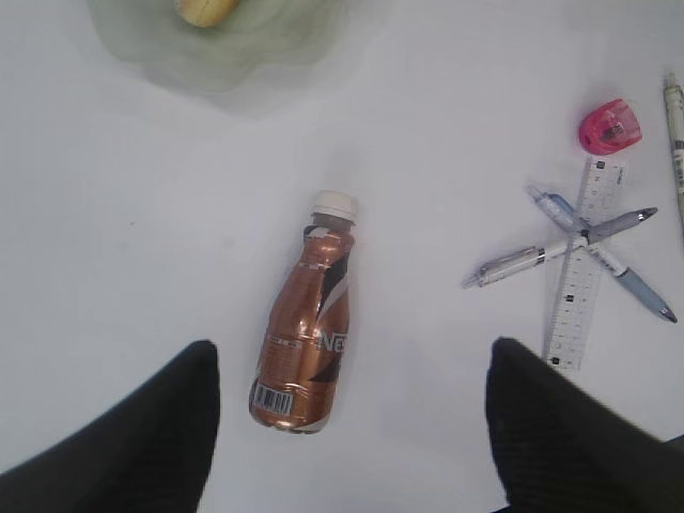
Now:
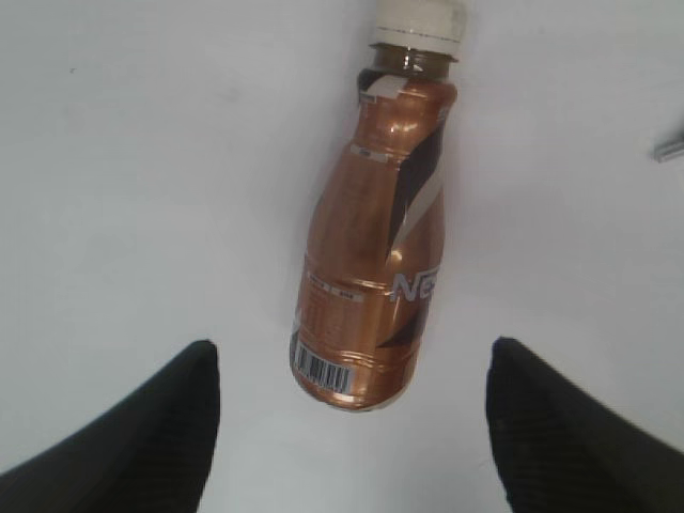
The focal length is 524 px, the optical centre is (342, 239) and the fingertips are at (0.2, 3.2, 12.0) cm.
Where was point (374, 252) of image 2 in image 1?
[309, 317]
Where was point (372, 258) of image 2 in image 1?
[308, 320]
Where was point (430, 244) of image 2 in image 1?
[341, 319]
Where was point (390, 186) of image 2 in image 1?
[319, 281]
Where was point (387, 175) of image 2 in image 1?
[318, 276]
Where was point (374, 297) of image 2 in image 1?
[308, 345]
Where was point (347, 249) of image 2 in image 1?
[294, 316]
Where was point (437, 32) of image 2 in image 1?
[345, 209]
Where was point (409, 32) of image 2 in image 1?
[331, 208]
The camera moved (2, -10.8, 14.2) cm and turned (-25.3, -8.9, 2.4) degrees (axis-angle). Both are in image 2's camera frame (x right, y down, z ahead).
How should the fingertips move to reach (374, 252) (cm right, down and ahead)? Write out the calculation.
Same point in image 1: (309, 317)
Lens distortion: small
Without the rotation = (309, 317) rotated by (25.3, 8.9, -2.4) degrees = (391, 80)
Disparity in y = 80 - 252 = -172 px
Pixels from centre = 80 - 239 = -159 px
Depth = (focal length × move down - pixels from centre × move ahead) / disparity = (524 × (-10.8) - (-159) × 14.2) / (-172) = (-5659.2 - (-2257.8)) / (-172) = -3401.4 / (-172) = 19.8 cm
Right of the camera = (x - centre x) × depth / focal length = (374 - 342) × 19.8 / 524 = 1.2 cm
Down from the camera = (y - centre y) × depth / focal length = (252 - 239) × 19.8 / 524 = 0.5 cm
From the fingertips = (right, down, depth) - fingertips = (1.2, 0.5, 19.8) - (0.2, 3.2, 12.0) = (1.0, -2.7, 7.8) cm
Would closing now pinch that exact spot? no
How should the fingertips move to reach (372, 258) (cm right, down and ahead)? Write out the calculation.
Same point in image 1: (308, 320)
Lens distortion: small
Without the rotation = (308, 320) rotated by (25.3, 8.9, -2.4) degrees = (390, 83)
Disparity in y = 83 - 258 = -175 px
Pixels from centre = 83 - 239 = -156 px
Depth = (focal length × move down - pixels from centre × move ahead) / disparity = (524 × (-10.8) - (-156) × 14.2) / (-175) = (-5659.2 - (-2215.2)) / (-175) = -3444 / (-175) = 19.7 cm
Right of the camera = (x - centre x) × depth / focal length = (372 - 342) × 19.7 / 524 = 1.1 cm
Down from the camera = (y - centre y) × depth / focal length = (258 - 239) × 19.7 / 524 = 0.7 cm
From the fingertips = (right, down, depth) - fingertips = (1.1, 0.7, 19.7) - (0.2, 3.2, 12.0) = (0.9, -2.5, 7.7) cm
Would closing now pinch that exact spot? no
